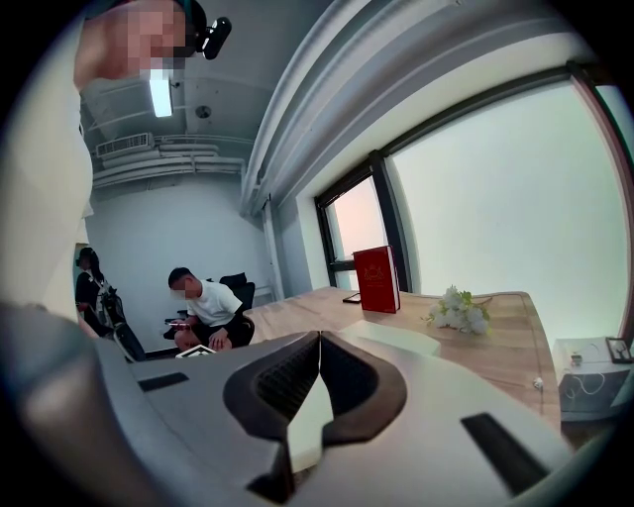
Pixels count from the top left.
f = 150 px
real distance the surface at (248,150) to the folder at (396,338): 3.25 m
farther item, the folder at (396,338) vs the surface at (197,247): the surface at (197,247)
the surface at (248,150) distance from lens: 2.26 m
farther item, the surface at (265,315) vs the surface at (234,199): the surface at (234,199)
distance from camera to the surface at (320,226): 1.80 m
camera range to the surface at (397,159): 0.99 m
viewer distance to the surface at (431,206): 0.86 m
